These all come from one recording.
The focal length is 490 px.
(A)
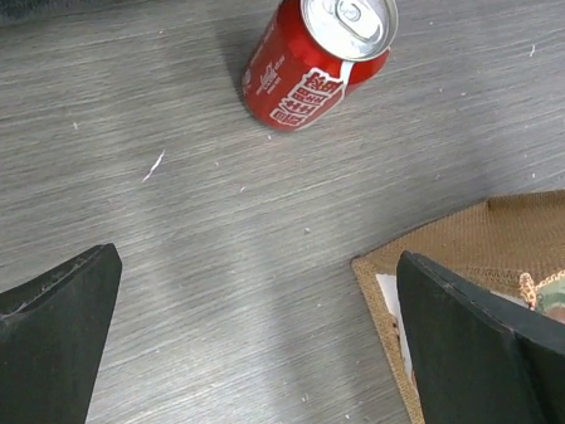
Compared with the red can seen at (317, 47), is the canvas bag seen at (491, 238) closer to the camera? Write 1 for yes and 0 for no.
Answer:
0
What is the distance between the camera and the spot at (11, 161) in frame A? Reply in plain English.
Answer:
Looking through the camera, the spot at (11, 161) in frame A is about 11.6 in away.
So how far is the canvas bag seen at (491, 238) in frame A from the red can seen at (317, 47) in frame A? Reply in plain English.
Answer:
The canvas bag seen at (491, 238) in frame A and the red can seen at (317, 47) in frame A sit about 6.6 in from each other.
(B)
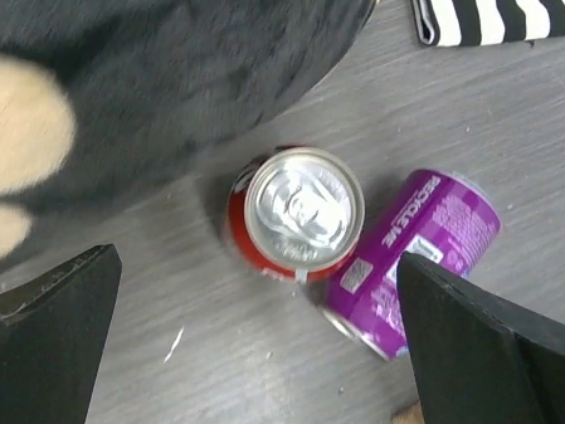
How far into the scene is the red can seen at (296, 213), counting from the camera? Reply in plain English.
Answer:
The camera is separated from the red can seen at (296, 213) by 8.5 in.
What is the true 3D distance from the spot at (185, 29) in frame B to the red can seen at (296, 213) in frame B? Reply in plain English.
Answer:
Going straight from the spot at (185, 29) in frame B to the red can seen at (296, 213) in frame B covers 4.0 in.
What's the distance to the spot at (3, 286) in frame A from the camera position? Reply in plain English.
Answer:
As far as I can tell, the spot at (3, 286) in frame A is 11.3 in from the camera.
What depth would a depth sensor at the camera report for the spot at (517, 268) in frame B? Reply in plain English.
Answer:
The distance between the lens and the spot at (517, 268) in frame B is 14.2 in.
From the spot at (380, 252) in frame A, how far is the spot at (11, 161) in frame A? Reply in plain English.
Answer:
Measured in 3D, the distance from the spot at (380, 252) in frame A to the spot at (11, 161) in frame A is 9.9 in.
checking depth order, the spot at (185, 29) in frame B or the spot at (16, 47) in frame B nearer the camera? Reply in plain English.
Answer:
Looking at the spot at (185, 29) in frame B and the spot at (16, 47) in frame B, what sits nearer the lens is the spot at (16, 47) in frame B.
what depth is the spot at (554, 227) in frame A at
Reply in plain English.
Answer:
As far as I can tell, the spot at (554, 227) in frame A is 11.8 in from the camera.
